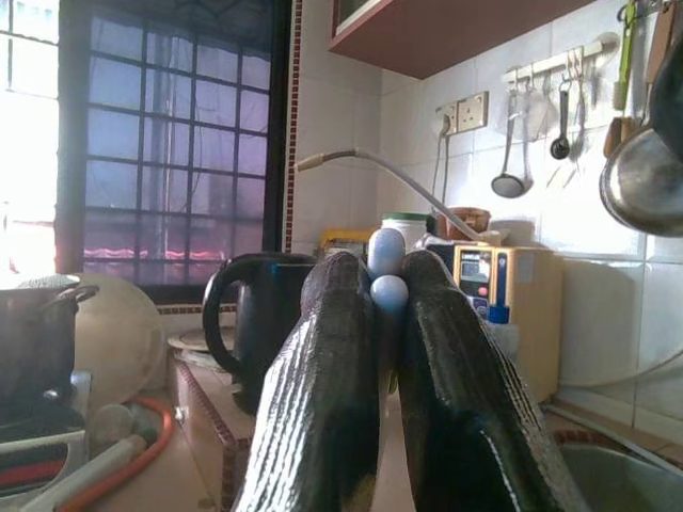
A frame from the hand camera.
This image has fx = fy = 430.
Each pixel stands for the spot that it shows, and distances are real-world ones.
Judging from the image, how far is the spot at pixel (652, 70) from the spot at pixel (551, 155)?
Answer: My estimate is 0.189 m.
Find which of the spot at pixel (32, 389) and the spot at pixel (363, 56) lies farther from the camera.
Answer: The spot at pixel (363, 56), it's more distant.
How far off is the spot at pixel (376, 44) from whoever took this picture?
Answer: It's 0.984 m away.
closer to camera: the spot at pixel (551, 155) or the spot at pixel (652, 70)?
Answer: I'd say the spot at pixel (652, 70).
